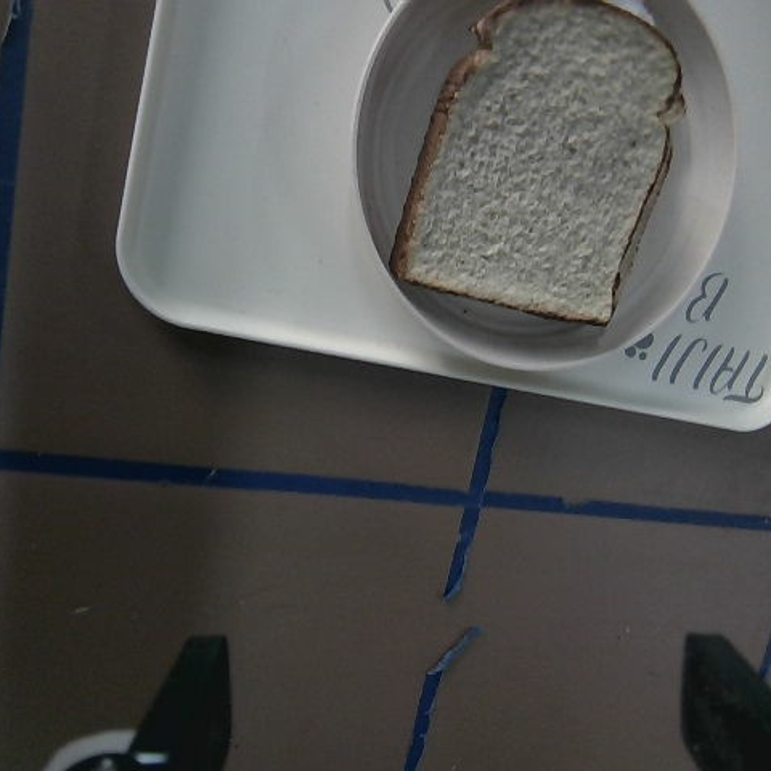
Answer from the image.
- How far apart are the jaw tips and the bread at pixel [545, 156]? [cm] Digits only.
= 23.2
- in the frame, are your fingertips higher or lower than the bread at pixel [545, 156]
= lower
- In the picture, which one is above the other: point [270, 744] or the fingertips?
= the fingertips
